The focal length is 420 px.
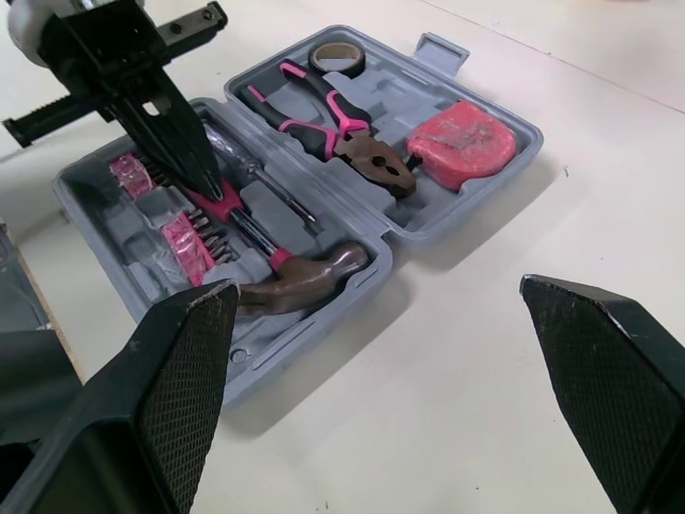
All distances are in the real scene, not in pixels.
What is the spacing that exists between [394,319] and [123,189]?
0.187 meters

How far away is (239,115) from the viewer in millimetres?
287

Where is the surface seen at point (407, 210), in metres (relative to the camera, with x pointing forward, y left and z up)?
(0.242, -0.038, 0.029)

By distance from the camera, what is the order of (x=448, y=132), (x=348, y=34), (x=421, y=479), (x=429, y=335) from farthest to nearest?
(x=348, y=34), (x=448, y=132), (x=429, y=335), (x=421, y=479)

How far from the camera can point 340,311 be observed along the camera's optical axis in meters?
0.201

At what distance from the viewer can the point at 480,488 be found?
6.69 inches

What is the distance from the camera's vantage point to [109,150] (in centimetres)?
27.1

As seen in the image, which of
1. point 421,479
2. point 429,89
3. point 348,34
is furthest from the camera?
point 348,34

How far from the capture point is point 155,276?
0.225 m

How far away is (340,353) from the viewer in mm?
206

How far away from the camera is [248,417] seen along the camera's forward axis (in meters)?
0.192

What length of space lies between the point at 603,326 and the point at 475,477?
0.423 feet

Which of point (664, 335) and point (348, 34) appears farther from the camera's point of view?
point (348, 34)

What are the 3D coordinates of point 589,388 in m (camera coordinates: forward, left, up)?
(0.076, -0.046, -0.023)

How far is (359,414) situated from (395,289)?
6.7cm

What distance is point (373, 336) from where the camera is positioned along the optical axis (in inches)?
8.26

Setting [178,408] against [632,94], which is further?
[632,94]

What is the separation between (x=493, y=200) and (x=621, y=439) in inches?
7.72

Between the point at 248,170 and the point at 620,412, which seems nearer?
the point at 620,412

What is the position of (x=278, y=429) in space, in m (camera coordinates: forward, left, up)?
(0.189, 0.028, -0.076)

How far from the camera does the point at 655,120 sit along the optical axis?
0.278 metres

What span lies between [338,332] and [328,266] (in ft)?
0.112

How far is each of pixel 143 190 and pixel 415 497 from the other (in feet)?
0.728
